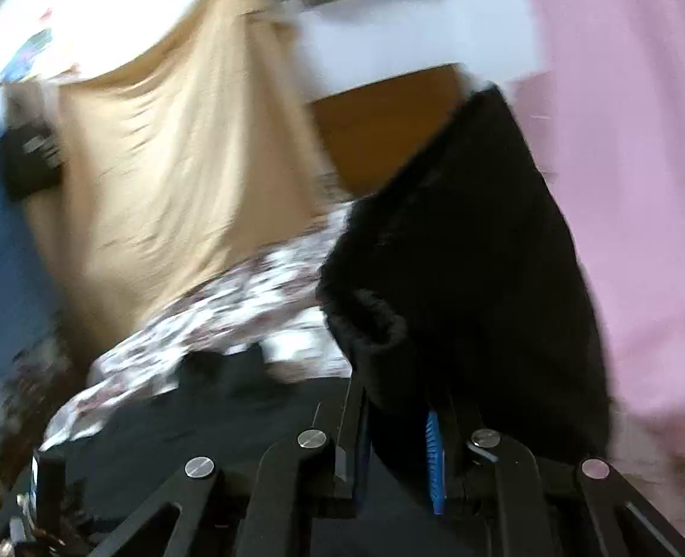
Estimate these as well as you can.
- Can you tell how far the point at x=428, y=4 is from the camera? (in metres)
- around 1.335m
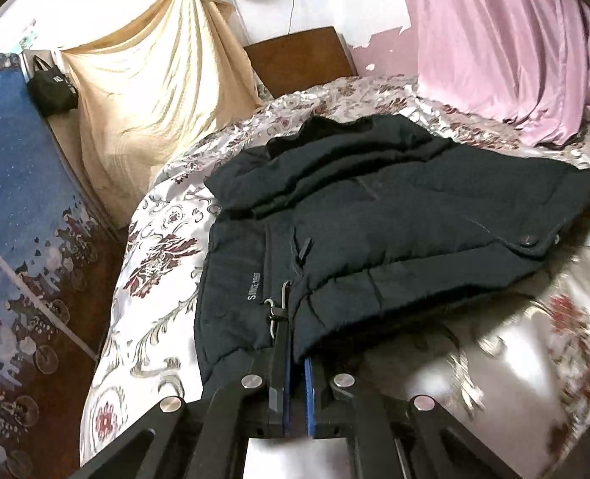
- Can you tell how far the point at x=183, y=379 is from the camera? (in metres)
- around 0.180m
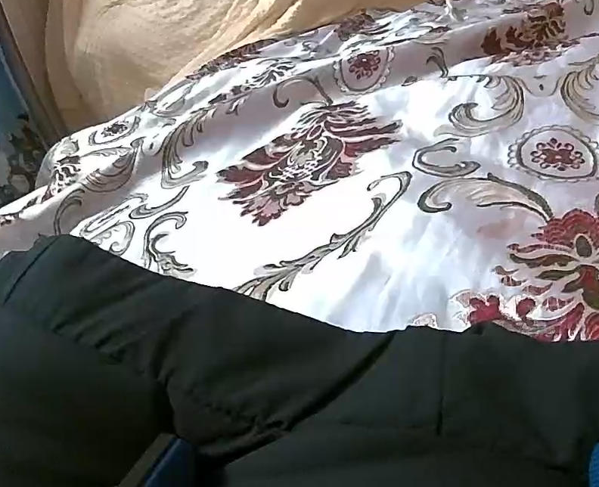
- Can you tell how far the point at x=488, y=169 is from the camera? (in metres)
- around 0.260m
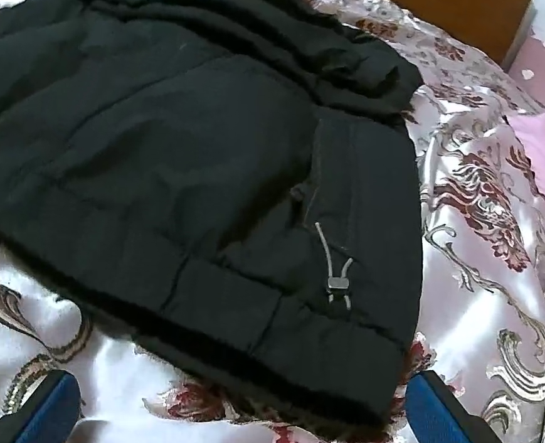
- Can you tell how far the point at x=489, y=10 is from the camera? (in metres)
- around 1.411m
